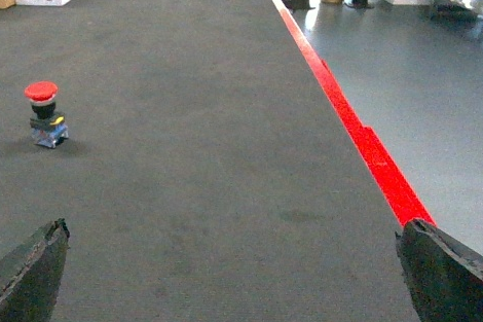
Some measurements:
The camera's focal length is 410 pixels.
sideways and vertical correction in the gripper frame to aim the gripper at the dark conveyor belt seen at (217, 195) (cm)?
You'd move 1.3 centimeters to the right and 21.0 centimeters down.
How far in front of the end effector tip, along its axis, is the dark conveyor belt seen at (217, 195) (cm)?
Close to 28.4 centimeters.
